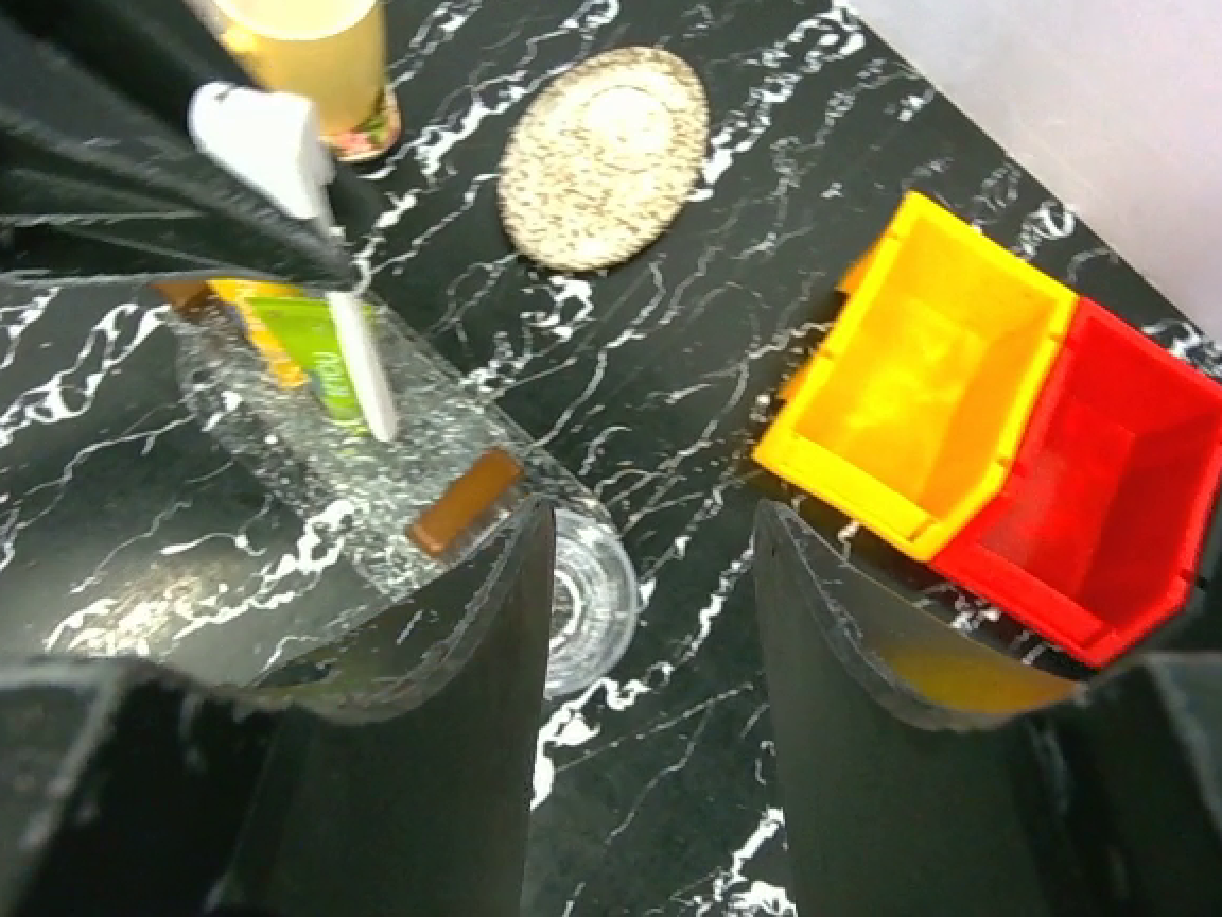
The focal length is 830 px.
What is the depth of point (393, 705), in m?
0.06
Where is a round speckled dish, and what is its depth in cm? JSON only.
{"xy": [605, 151], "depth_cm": 54.4}
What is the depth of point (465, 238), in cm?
51.5
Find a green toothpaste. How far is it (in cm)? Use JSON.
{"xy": [300, 323], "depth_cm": 33.2}
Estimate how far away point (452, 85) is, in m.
0.54
